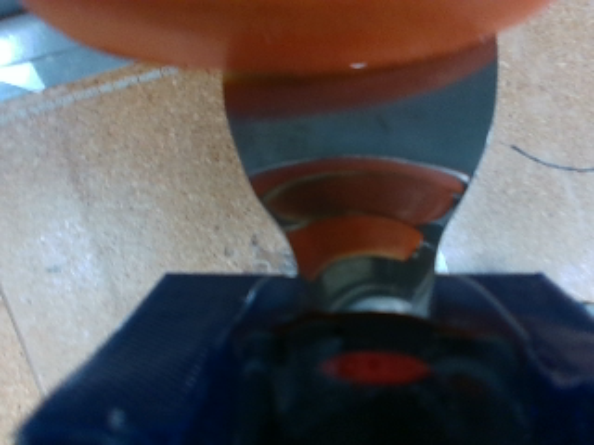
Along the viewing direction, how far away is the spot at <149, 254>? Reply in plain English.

The spot at <149, 254> appears at a camera distance of 25.7 cm.

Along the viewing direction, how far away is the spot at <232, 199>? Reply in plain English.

The spot at <232, 199> appears at a camera distance of 25.7 cm.

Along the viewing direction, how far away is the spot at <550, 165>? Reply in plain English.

The spot at <550, 165> appears at a camera distance of 26.8 cm.

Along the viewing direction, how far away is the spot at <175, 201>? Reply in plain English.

The spot at <175, 201> appears at a camera distance of 25.5 cm.

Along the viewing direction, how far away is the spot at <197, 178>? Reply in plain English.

The spot at <197, 178> appears at a camera distance of 25.5 cm.

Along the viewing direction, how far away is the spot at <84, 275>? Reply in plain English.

The spot at <84, 275> appears at a camera distance of 25.5 cm.

